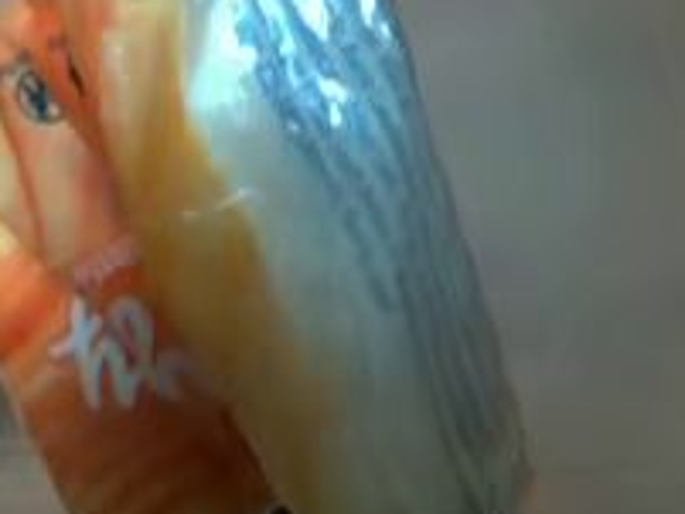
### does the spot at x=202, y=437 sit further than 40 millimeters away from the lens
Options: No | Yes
Yes

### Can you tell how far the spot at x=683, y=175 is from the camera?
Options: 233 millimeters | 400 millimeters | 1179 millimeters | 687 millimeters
400 millimeters

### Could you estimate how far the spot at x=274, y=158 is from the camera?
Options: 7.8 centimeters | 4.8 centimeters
7.8 centimeters

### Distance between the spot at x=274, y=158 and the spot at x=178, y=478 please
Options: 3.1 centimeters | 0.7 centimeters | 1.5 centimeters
3.1 centimeters

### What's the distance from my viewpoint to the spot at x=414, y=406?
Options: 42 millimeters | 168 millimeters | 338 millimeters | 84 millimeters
84 millimeters

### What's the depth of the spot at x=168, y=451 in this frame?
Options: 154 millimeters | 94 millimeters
94 millimeters

